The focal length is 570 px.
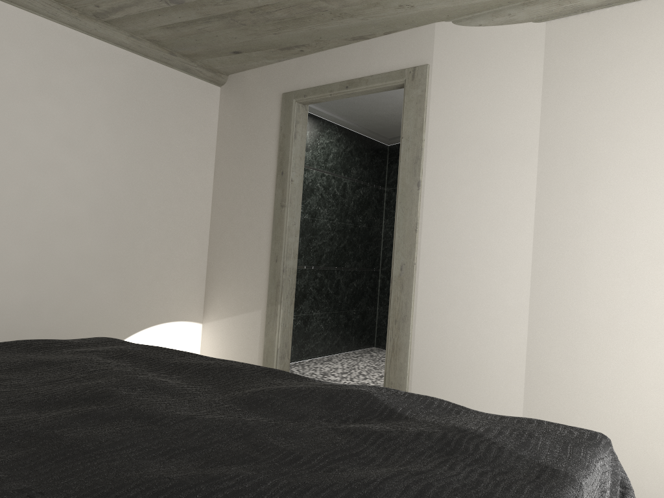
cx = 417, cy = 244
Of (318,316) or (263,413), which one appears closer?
(263,413)

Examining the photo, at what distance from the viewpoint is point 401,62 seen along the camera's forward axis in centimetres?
389

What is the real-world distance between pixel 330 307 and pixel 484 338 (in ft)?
12.2

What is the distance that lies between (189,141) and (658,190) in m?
3.85

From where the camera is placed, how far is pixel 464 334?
138 inches

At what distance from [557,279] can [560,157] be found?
0.71 metres

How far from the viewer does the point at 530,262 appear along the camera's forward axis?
11.0ft

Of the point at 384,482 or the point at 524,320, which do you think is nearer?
the point at 384,482

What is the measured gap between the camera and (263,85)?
482 cm

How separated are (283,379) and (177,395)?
1.39 feet

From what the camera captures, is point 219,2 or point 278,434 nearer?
point 278,434

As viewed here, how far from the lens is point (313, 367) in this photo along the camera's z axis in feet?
20.0

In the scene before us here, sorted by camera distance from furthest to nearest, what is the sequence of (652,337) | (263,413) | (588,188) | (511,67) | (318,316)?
1. (318,316)
2. (511,67)
3. (588,188)
4. (652,337)
5. (263,413)

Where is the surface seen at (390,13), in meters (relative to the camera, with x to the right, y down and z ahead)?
(-0.17, -1.48, 3.63)

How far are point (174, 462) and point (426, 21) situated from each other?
3264 millimetres

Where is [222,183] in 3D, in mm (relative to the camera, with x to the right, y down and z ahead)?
(-1755, -549, 5105)

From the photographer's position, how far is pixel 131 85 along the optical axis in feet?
14.5

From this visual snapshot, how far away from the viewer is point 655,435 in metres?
2.86

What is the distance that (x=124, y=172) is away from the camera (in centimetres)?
441

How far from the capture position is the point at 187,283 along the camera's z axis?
498 centimetres

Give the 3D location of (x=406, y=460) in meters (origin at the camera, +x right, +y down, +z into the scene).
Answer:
(-0.02, 0.46, 1.21)

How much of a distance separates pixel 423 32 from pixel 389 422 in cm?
296

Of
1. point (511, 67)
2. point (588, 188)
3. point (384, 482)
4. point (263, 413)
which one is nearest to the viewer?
point (384, 482)
